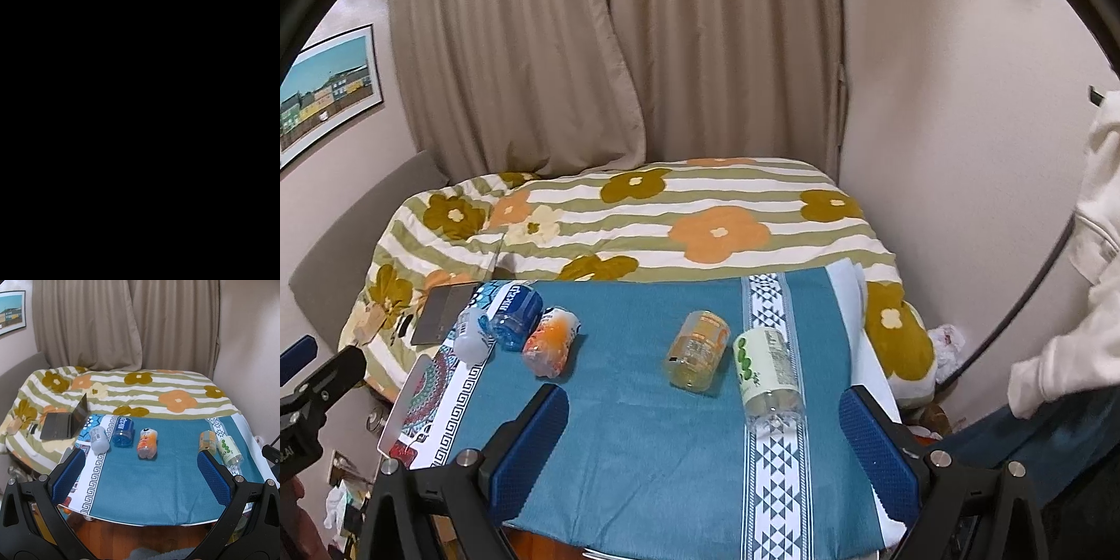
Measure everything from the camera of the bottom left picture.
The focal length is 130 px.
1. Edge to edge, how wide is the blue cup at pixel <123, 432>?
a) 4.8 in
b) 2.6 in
b
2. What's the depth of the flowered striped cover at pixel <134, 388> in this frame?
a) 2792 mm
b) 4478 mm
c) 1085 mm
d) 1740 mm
c
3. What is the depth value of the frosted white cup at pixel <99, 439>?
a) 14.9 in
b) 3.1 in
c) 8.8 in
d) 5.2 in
a
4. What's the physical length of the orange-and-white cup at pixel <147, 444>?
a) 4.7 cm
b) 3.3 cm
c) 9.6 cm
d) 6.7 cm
c
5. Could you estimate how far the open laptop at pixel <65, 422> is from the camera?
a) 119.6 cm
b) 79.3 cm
b
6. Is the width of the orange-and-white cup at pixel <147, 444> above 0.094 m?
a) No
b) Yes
a
